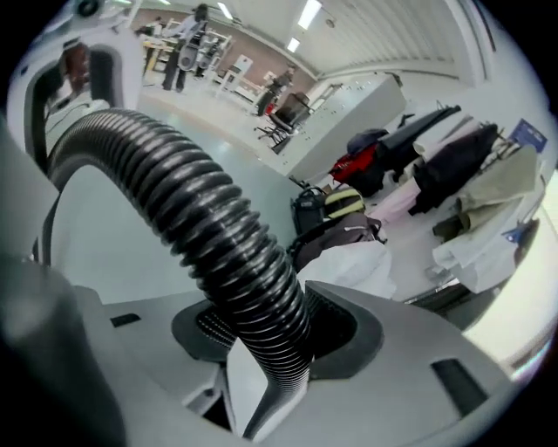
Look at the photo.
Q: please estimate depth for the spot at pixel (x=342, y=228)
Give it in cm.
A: 49.7 cm
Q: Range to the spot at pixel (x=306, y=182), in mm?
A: 1691 mm
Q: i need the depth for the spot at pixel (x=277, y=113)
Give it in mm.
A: 2273 mm
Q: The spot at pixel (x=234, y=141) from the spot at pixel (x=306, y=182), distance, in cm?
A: 101.1 cm
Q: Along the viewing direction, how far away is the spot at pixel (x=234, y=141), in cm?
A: 131.5 cm
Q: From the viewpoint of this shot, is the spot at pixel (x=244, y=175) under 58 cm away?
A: no
